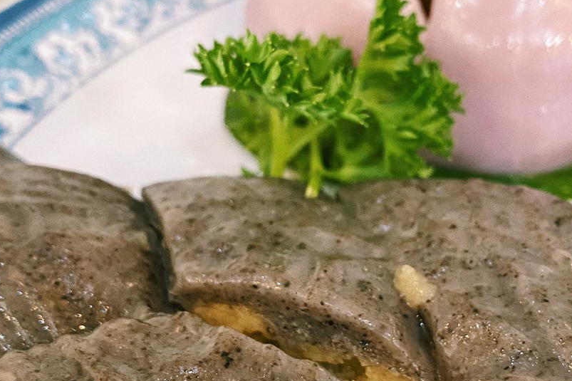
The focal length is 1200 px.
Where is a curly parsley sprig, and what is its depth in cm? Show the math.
Pixel: (336, 101)
Edge pixels: (201, 85), (461, 108)
Apparent size = √((461 − 201)² + (108 − 85)²) = 261 px
Physical size ≈ 4.0 cm
Depth = focal length × physical size / apparent size = 1200 × 4.0 / 261 = 18.4 cm
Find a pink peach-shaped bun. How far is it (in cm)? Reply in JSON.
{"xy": [545, 17], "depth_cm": 19.0}
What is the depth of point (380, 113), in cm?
18.6
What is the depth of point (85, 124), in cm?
21.3
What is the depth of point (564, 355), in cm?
14.9
